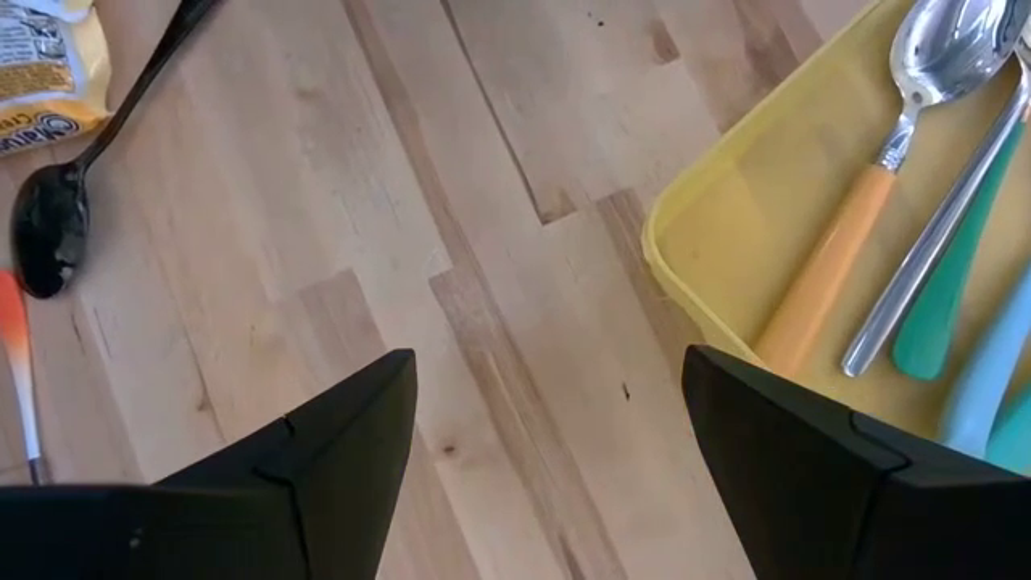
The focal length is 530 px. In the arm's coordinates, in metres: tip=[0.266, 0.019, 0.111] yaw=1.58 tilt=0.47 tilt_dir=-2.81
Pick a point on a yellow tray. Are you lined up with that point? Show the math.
Yellow tray: pixel (725, 242)
Where the gripper would land: (582, 352)
Offset right in the image ≈ 0.062 m
Offset up in the image ≈ 0.047 m
Image right, in the arm's axes = (cos(yaw), sin(yaw)) = (cos(1.58), sin(1.58)) = (-0.009, 1.000)
Image up, in the arm's axes = (-sin(yaw), cos(yaw)) = (-1.000, -0.009)
Move = offset right · image right + offset up · image up = 0.062 · (-0.009, 1.000) + 0.047 · (-1.000, -0.009) = (-0.048, 0.062) m
Target = tip + move = (0.266, 0.019) + (-0.048, 0.062) = (0.218, 0.081) m
Length of the move = √((-0.048)² + 0.062²) = 0.078 m
Lined up (within 0.02 m)? 0.078 ≥ 0.02, so no
